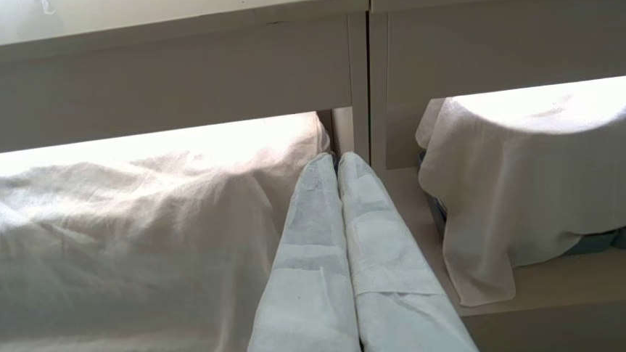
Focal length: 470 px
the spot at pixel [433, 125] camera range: 0.738 metres.
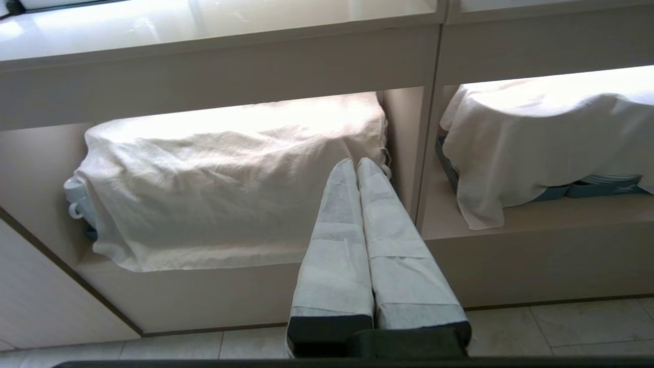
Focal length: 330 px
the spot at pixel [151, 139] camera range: 0.796 metres.
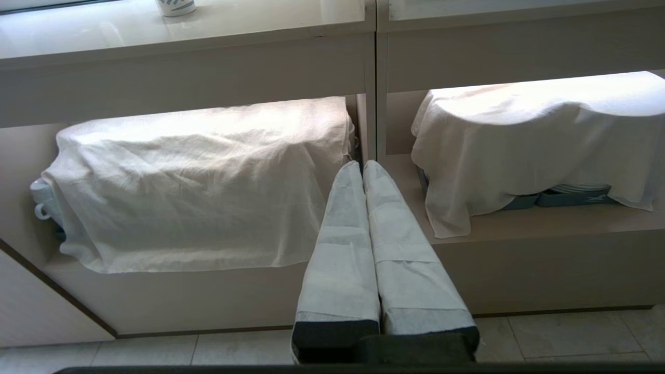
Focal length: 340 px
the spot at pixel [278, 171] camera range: 0.745 metres.
